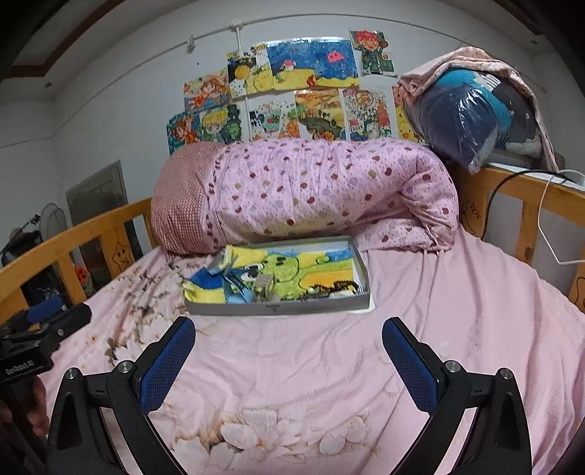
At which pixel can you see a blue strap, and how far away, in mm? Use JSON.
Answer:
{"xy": [234, 282], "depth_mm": 398}

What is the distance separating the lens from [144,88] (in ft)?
3.252

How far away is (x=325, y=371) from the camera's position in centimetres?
25.6

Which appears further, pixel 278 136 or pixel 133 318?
pixel 278 136

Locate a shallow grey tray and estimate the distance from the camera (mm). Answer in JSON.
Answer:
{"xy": [278, 309], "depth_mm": 375}

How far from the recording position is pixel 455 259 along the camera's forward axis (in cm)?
40.8

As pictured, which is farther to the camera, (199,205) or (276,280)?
(199,205)

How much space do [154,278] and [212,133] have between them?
0.991 meters

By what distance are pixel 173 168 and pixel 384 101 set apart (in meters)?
1.181

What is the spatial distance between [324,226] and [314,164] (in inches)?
6.65

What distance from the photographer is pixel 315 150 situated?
59.9 cm

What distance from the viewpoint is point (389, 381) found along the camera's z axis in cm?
21.3

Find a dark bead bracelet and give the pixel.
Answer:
(338, 287)

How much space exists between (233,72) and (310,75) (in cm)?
45.5

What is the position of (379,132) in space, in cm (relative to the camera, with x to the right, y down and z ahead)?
(52.6, -71.0, 109.0)

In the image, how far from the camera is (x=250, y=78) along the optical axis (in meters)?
0.985

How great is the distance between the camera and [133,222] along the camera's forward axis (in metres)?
1.402

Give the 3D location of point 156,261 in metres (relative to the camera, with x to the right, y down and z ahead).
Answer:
(-0.433, 0.024, 0.648)

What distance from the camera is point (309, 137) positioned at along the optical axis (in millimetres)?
1133

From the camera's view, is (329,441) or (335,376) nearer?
(329,441)
